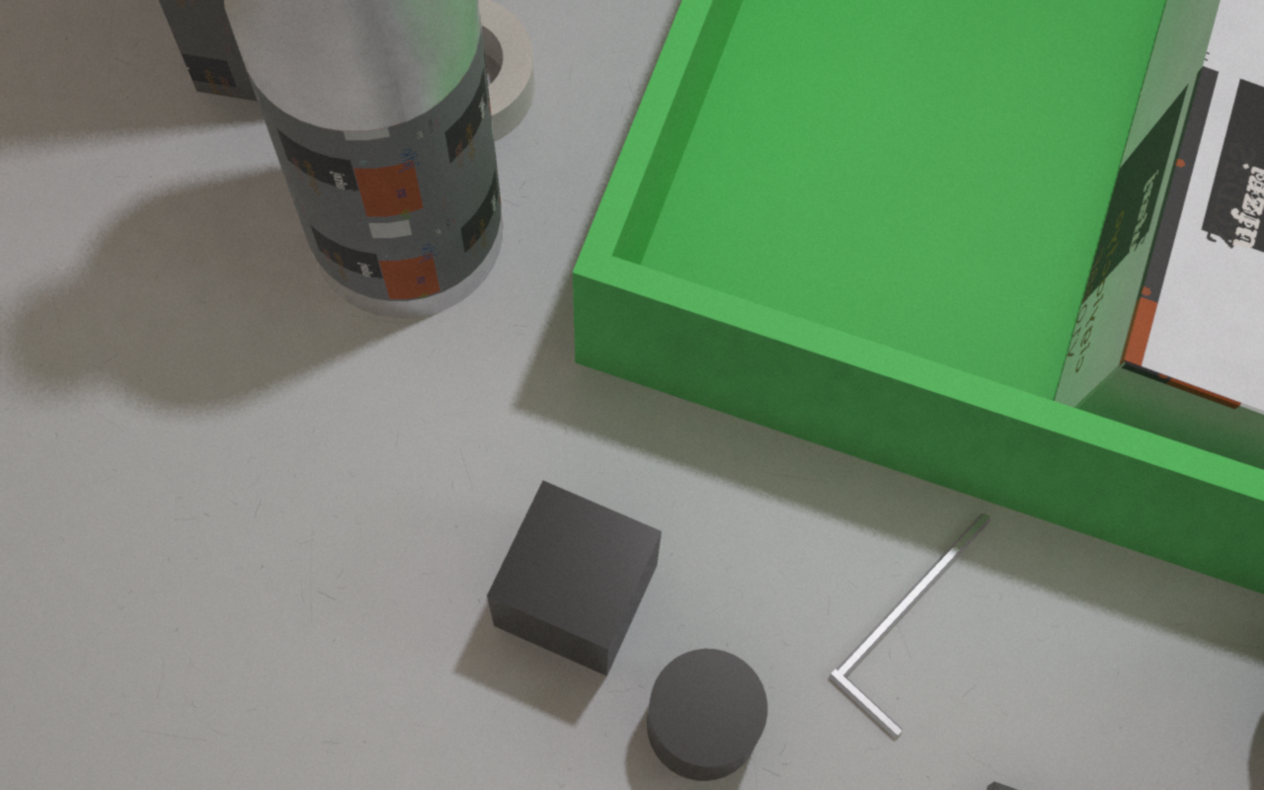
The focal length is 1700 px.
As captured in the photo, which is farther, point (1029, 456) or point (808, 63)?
point (808, 63)

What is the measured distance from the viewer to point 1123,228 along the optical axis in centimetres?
57.7

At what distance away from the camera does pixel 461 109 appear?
1.629ft

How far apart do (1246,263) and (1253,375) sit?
37 millimetres

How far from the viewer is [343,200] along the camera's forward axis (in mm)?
520

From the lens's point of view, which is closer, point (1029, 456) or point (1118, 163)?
point (1029, 456)

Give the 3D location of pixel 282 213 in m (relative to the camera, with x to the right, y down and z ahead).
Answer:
(-0.126, -0.065, 0.615)

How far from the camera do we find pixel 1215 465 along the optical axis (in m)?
0.509

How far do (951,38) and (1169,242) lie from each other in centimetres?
15.3

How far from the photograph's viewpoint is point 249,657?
1.829 ft

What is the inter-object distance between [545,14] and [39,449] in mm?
244

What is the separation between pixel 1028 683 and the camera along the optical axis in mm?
560

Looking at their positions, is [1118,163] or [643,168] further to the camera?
[1118,163]

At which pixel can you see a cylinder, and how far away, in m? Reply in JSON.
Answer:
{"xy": [706, 714], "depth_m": 0.524}

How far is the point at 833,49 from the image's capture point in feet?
2.102

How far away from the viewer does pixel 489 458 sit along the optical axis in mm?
584

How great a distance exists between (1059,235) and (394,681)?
0.283 m

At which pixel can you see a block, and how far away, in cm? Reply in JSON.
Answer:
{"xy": [574, 577], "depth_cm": 52.7}

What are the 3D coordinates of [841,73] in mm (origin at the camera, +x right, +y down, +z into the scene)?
(79, -120, 637)
